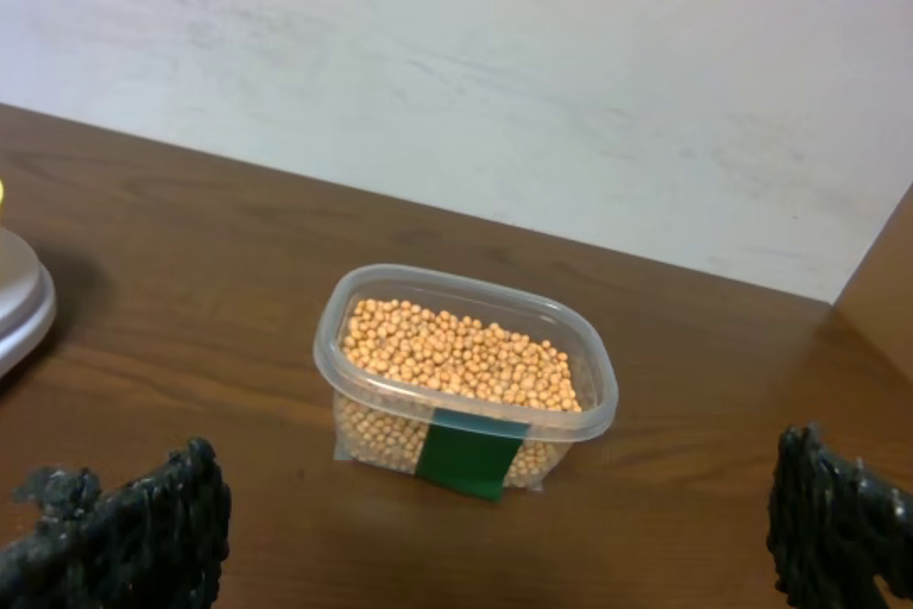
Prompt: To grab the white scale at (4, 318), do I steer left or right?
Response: Left.

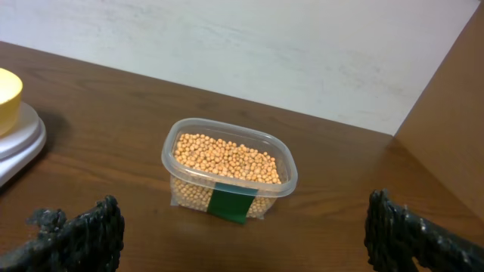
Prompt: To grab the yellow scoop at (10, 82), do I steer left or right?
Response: Left.

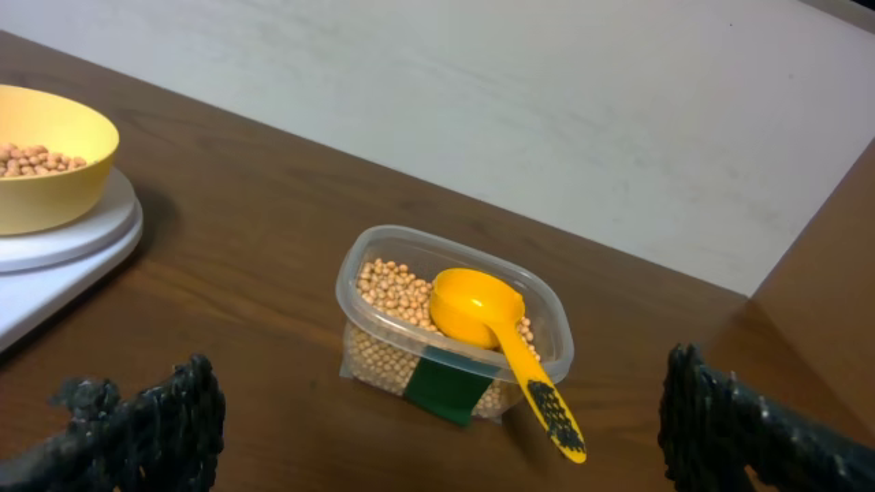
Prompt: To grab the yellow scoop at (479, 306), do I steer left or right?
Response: Right.

